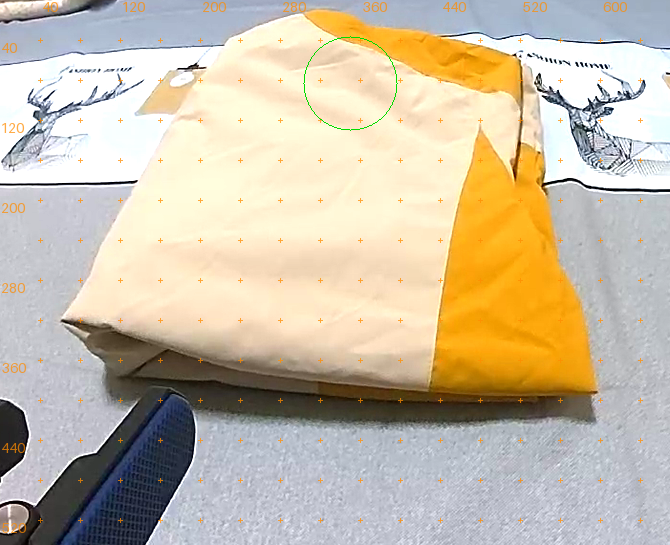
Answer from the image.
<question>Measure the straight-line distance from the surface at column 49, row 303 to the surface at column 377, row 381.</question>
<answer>27.7 cm</answer>
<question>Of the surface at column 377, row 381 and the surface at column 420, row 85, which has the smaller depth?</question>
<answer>The surface at column 377, row 381</answer>
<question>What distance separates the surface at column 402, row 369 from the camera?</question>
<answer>30.1 cm</answer>
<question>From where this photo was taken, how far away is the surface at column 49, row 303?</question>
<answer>42.6 cm</answer>
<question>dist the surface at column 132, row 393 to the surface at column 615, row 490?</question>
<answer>29.2 cm</answer>
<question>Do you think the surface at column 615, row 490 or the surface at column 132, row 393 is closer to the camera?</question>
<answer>The surface at column 615, row 490</answer>
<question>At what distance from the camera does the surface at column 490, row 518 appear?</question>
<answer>27.7 cm</answer>
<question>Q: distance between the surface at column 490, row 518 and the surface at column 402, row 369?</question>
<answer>9.1 cm</answer>
